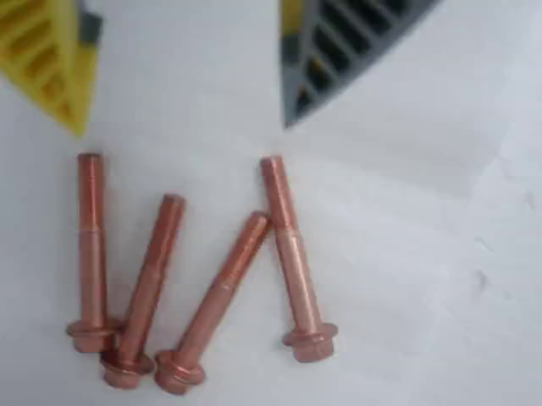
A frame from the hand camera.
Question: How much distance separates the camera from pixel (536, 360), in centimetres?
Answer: 23.6

